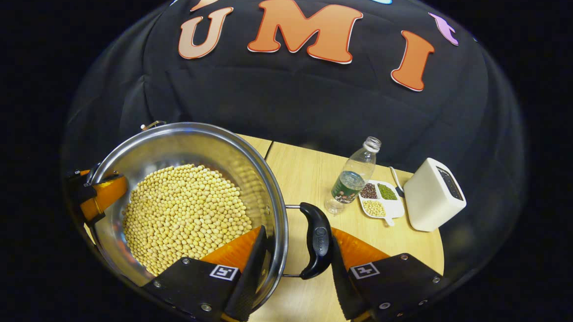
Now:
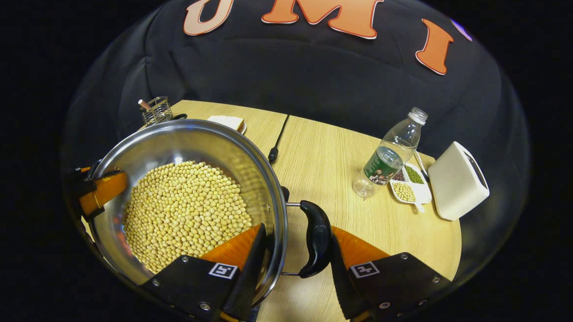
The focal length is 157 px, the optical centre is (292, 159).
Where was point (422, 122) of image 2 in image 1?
[375, 150]
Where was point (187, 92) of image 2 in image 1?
[182, 114]
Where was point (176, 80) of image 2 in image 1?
[172, 101]
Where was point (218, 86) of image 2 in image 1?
[211, 112]
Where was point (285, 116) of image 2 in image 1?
[270, 142]
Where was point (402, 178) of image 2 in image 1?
[375, 196]
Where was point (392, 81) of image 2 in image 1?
[368, 105]
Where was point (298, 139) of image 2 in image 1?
[280, 164]
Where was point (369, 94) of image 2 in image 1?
[346, 119]
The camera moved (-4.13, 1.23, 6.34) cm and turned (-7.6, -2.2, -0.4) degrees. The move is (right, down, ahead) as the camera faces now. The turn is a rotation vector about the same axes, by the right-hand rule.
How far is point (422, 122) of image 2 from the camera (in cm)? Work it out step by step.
In image 1: (375, 150)
Lens distortion: too large to triangulate
Estimated depth ≈ 18.0 cm
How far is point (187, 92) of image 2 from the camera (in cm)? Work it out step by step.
In image 1: (182, 114)
Lens distortion: too large to triangulate
Estimated depth ≈ 51.0 cm
